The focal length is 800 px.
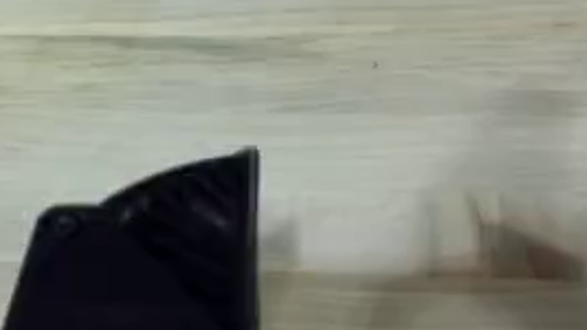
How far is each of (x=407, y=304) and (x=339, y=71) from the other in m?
0.138

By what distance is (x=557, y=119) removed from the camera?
45.6 centimetres

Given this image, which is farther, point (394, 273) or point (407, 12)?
point (407, 12)

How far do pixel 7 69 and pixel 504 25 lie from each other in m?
0.300

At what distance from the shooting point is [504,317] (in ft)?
1.418

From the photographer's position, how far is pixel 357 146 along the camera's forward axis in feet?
1.503

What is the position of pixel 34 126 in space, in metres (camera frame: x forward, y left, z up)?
(0.472, 0.155, 0.023)

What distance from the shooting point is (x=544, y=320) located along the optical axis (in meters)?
0.431

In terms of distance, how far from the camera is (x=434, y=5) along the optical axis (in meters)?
0.477

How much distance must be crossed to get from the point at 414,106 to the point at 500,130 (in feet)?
0.162

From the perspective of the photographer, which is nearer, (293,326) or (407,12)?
(293,326)

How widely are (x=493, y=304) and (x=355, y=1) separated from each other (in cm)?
19.1

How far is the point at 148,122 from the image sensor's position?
18.45 inches

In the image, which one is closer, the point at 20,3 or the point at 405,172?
the point at 405,172

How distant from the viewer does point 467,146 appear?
0.455 m

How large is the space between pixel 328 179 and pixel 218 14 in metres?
0.123

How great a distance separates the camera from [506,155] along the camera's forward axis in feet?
1.486

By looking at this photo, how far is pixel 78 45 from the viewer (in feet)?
1.584

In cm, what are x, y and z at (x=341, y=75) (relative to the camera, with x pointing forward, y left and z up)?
(46.9, -2.8, 5.2)

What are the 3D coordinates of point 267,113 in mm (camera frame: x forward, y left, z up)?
(466, 16, 30)

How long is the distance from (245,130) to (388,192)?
0.089 metres
